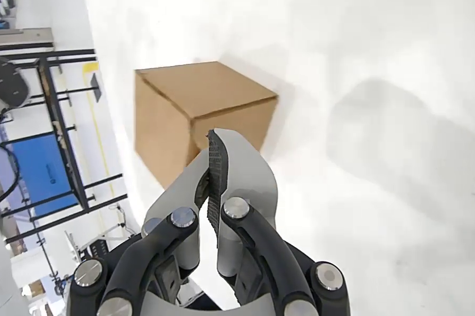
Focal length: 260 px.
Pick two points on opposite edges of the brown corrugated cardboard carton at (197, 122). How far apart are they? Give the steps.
True span ≈ 11.4 cm
Edges: (135, 130), (272, 114)
Span in the image = √((272 - 135)² + (130 - 114)²) = 138 px
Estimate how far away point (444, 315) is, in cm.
14.3
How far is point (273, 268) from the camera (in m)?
0.066
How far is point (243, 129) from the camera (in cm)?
19.1
